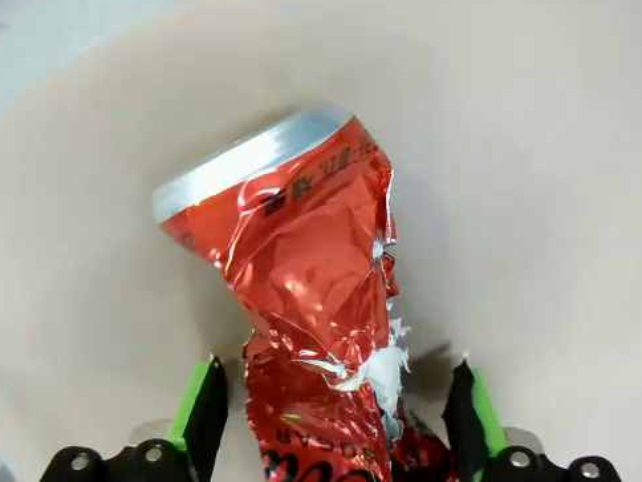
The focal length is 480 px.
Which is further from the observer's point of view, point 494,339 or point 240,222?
point 494,339

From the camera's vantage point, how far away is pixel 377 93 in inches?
5.16

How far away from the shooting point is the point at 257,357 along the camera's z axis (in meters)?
0.119

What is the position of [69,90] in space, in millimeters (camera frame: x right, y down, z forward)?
(-72, -45, 122)

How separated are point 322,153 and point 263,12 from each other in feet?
0.162

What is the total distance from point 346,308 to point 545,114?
9.0cm

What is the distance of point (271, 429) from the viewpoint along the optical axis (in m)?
0.112

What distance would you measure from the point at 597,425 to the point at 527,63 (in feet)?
0.460

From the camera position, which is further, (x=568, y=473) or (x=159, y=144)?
(x=159, y=144)

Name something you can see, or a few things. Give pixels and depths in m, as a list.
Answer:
- worktop [567, 140]: 0.139 m

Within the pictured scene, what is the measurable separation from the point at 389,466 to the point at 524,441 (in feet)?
0.114

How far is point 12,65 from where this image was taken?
0.918 m

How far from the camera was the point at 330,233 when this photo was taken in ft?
0.355

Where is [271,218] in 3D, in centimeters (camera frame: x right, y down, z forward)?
(-1.1, -0.5, 10.7)

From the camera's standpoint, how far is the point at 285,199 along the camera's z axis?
0.108 metres

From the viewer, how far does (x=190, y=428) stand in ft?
0.354

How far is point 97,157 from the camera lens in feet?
0.415
